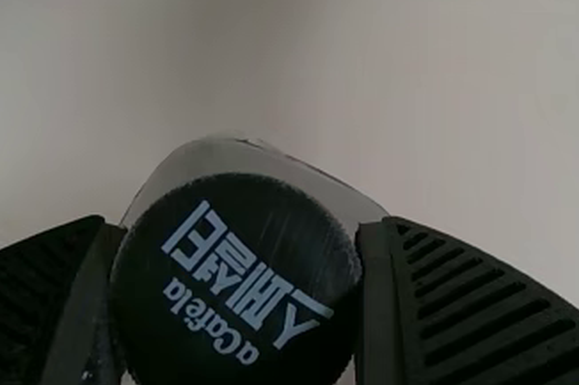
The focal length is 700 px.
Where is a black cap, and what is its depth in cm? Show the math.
Location: (238, 272)
Opposite edges: (114, 300), (357, 300)
Apparent size = 357 - 114 = 243 px
Real size ~ 3.8 cm
Distance from the camera = focal length * real size / apparent size = 700 * 3.8 / 243 = 10.9 cm
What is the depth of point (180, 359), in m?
0.105
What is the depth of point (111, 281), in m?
0.108
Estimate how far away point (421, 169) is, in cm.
31.3
